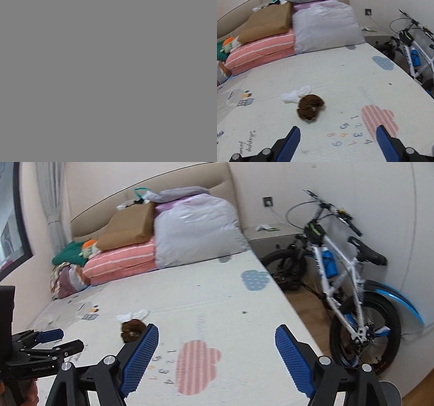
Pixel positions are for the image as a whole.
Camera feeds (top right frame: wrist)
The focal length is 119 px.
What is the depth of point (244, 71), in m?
0.686
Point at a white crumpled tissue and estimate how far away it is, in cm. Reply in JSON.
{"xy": [296, 96], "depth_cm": 42.2}
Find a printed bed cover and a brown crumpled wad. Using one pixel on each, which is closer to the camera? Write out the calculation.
Printed bed cover: pixel (376, 91), depth ≈ 45.3 cm
Brown crumpled wad: pixel (310, 109), depth ≈ 34.8 cm
Compare the depths: 34.8 < 45.3
Closer to the camera: brown crumpled wad
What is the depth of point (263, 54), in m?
0.658
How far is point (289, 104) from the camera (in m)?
0.427
